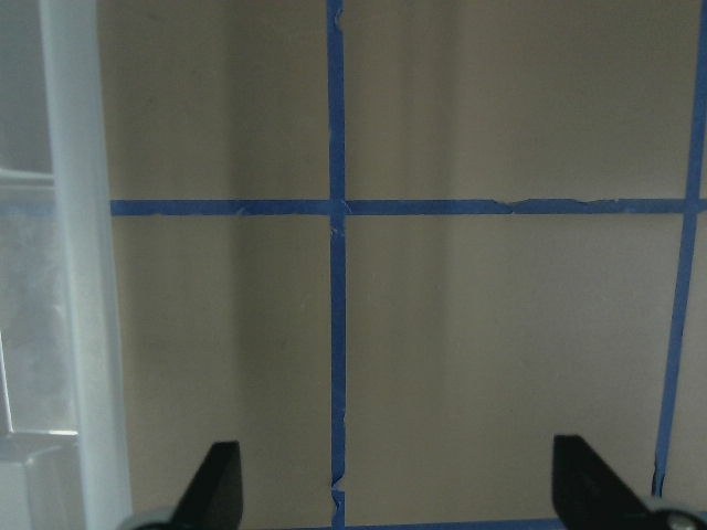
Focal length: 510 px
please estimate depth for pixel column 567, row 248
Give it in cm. 34.7 centimetres
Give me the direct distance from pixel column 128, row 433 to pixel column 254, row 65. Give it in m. 0.263 metres
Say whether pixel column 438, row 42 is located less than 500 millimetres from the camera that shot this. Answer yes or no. yes
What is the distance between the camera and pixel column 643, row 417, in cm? 37.4 centimetres
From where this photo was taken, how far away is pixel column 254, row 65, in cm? 31.5 centimetres
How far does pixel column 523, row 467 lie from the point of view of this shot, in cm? 37.8 centimetres
